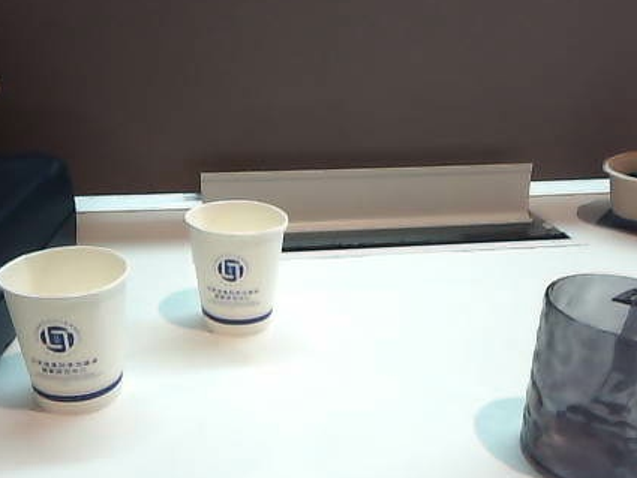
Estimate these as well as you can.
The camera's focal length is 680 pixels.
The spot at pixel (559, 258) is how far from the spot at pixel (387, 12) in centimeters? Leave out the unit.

30.0

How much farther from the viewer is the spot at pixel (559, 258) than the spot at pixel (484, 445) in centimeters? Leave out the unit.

27.0

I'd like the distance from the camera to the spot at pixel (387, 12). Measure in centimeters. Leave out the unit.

71.2

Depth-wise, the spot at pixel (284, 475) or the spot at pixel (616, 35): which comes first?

spot at pixel (284, 475)

